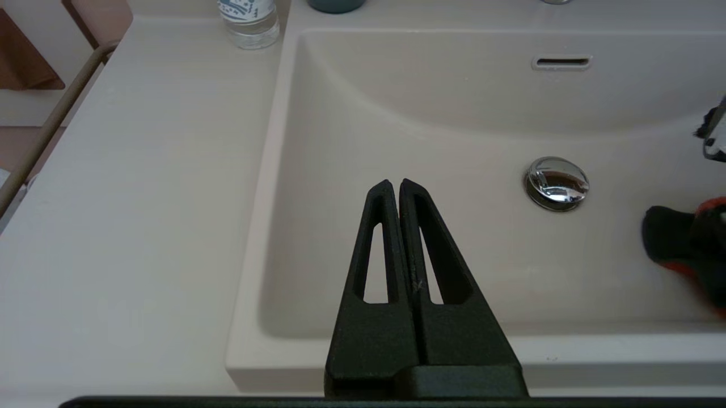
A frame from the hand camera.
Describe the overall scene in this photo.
A black two-fingered gripper reaches over a white rectangular sink with a shiny drain cover and an overflow slot. A pale counter extends to the left, with a clear labelled container near the back. A dark item with red parts sits at the right side of the basin.
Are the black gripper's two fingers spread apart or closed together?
The two fingers are closed together.
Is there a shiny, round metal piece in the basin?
Yes, there is.
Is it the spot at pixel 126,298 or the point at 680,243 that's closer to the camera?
the spot at pixel 126,298
